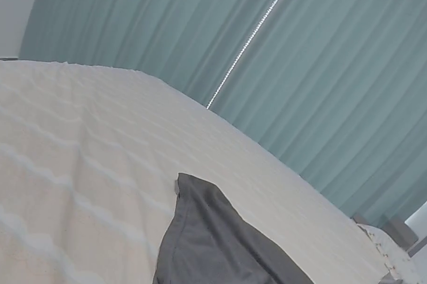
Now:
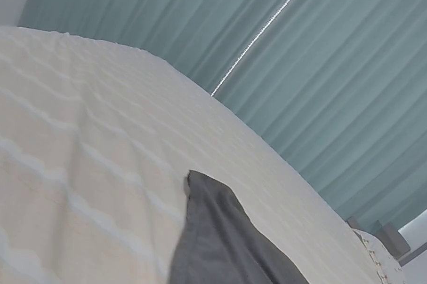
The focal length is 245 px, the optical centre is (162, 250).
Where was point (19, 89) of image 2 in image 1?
[28, 115]
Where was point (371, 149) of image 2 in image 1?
[368, 144]
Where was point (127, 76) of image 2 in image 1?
[122, 97]
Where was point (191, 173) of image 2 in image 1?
[181, 175]
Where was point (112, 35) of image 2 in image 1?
[108, 59]
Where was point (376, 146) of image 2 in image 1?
[372, 140]
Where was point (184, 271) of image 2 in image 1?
[172, 252]
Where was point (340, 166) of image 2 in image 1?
[339, 164]
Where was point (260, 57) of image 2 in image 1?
[249, 66]
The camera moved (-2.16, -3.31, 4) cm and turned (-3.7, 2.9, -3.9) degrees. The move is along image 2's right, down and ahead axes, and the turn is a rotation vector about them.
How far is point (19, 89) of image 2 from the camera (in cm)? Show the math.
Same point in image 1: (28, 115)
Lens distortion: too large to triangulate
Estimated depth ≈ 24.5 cm
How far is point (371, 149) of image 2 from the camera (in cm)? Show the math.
Same point in image 1: (368, 144)
Lens distortion: too large to triangulate
Estimated depth ≈ 125.4 cm
